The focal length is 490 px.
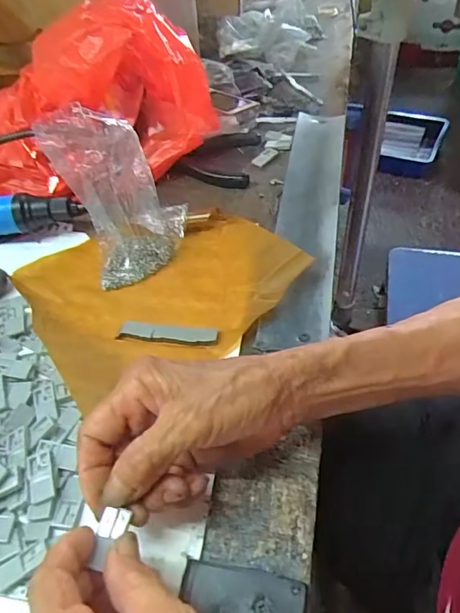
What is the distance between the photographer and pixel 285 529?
0.848 feet

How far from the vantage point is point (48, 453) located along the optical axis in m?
0.28

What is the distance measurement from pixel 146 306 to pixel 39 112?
31.1 centimetres

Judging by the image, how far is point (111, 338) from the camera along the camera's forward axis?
0.36 metres

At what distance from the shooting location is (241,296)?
14.44 inches

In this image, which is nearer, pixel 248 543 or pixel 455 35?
pixel 248 543

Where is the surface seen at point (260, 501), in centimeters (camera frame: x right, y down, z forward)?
(1.7, 10.9, 27.0)

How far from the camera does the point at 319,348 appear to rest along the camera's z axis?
26.1 centimetres

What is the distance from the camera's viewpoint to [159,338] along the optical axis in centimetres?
34.8

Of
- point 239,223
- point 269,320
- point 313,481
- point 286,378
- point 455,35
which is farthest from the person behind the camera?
point 455,35

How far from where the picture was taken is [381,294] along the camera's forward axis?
1293 mm

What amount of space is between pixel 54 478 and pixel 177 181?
325 mm

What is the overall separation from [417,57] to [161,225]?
2.41 m

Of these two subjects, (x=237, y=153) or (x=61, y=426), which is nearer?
(x=61, y=426)

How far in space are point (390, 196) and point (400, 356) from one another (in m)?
1.52

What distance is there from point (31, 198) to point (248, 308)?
0.756 feet

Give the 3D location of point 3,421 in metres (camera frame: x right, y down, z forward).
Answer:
(-0.143, 0.073, 0.306)

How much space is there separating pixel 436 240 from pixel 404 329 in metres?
1.34

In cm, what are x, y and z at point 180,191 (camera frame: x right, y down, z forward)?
(-5.0, -11.7, 49.3)

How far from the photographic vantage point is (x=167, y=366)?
246 millimetres

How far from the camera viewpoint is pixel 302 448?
0.29 m

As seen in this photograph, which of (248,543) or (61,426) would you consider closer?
(248,543)

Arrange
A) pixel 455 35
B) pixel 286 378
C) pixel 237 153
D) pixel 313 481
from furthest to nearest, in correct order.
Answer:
pixel 455 35
pixel 237 153
pixel 313 481
pixel 286 378
